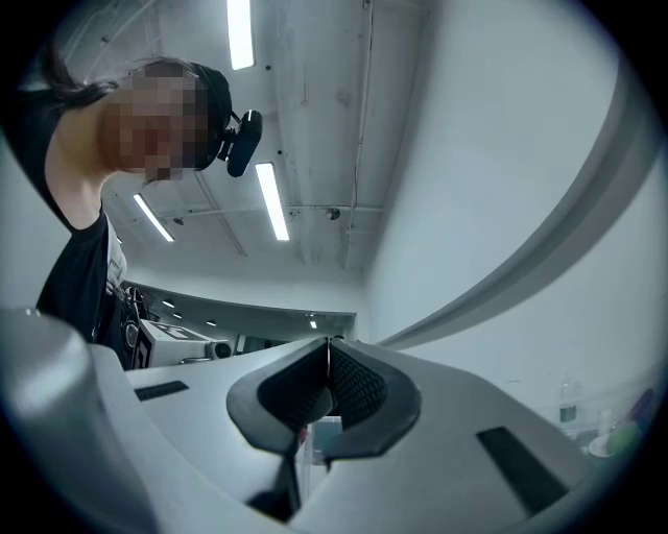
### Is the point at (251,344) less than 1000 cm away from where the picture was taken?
yes

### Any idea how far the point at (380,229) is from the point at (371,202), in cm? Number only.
42.8

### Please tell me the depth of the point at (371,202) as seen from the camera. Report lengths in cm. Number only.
210.3

